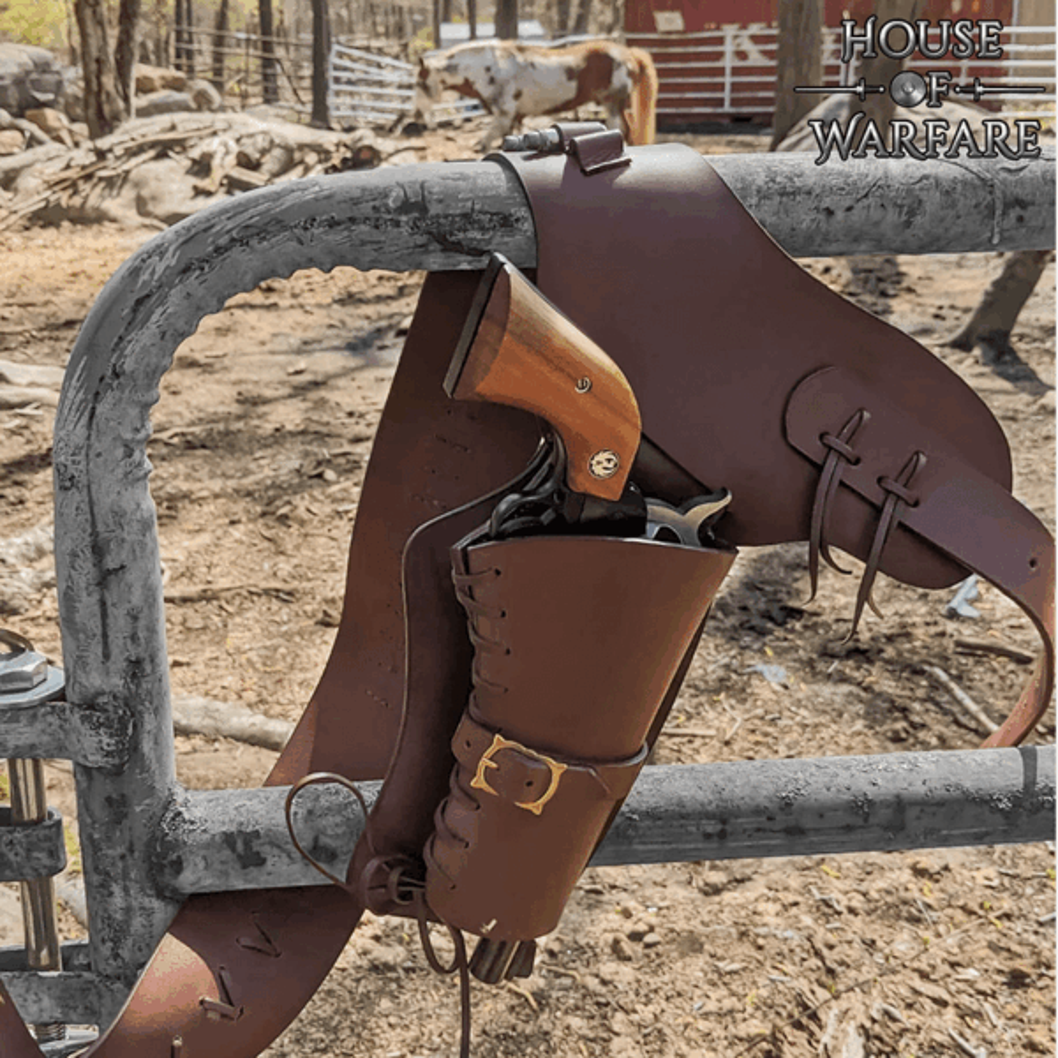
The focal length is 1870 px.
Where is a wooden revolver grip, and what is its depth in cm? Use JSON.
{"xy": [549, 378], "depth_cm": 79.6}
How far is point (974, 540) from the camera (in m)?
0.886
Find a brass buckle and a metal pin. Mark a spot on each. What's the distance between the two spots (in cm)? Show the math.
Brass buckle: pixel (524, 752), depth ≈ 85.3 cm
Metal pin: pixel (36, 887), depth ≈ 93.1 cm
Offset across the image ≈ 25.5 cm
Depth offset = 93.1 − 85.3 = 7.8 cm
Straight-line distance = √(offset across the image² + depth offset²) = √(25.5² + 7.8²) = 26.7 cm
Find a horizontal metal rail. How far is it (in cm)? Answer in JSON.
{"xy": [663, 817], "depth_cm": 93.0}
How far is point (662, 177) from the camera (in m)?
0.839
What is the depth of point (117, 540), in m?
0.835
